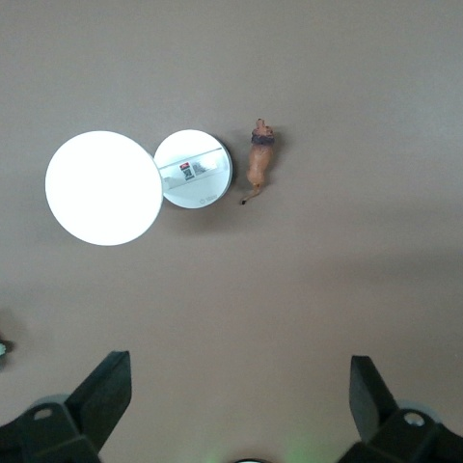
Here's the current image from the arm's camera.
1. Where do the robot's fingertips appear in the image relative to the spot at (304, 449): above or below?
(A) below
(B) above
B
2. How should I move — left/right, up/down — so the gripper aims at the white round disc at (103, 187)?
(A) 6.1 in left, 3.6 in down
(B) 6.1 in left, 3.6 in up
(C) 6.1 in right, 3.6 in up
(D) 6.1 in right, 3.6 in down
B
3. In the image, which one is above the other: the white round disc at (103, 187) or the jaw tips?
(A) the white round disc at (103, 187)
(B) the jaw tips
A
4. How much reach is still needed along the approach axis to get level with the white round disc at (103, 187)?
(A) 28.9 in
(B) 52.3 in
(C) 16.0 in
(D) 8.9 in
D
